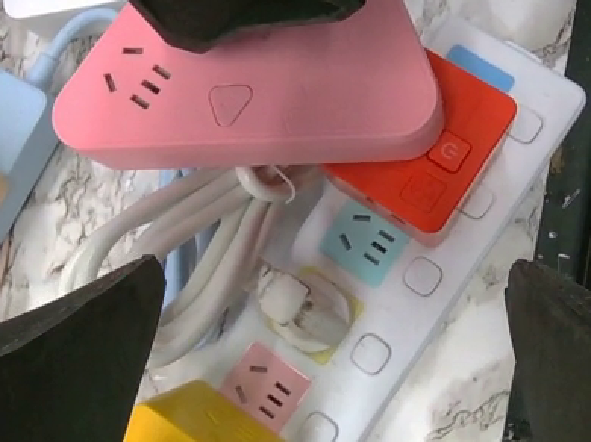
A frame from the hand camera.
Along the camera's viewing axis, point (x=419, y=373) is 0.29 metres out.
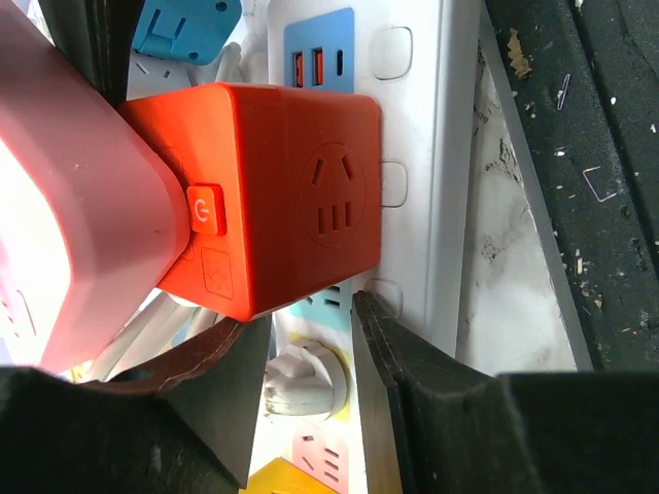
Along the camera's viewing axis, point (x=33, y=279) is 0.09 metres out.
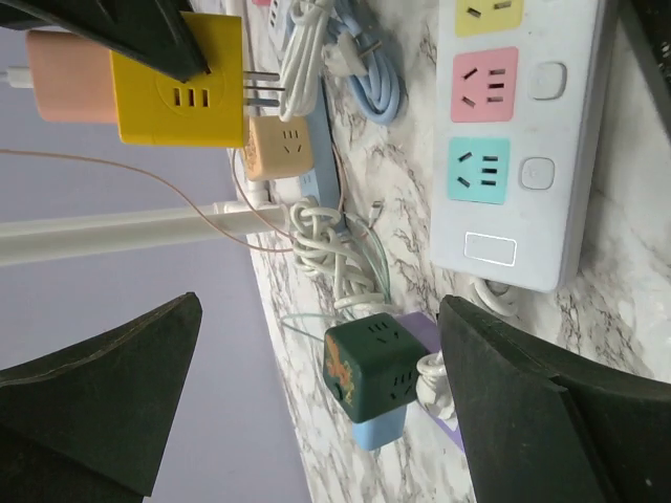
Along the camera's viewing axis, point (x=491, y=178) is 0.22 metres out.
